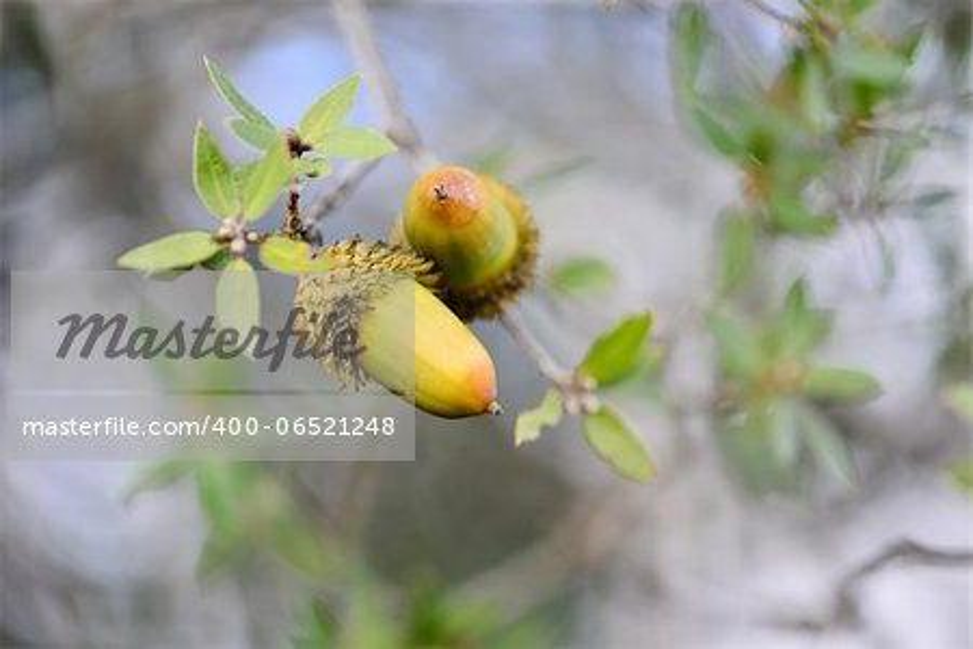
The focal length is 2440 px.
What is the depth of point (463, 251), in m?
0.320
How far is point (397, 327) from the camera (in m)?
0.302
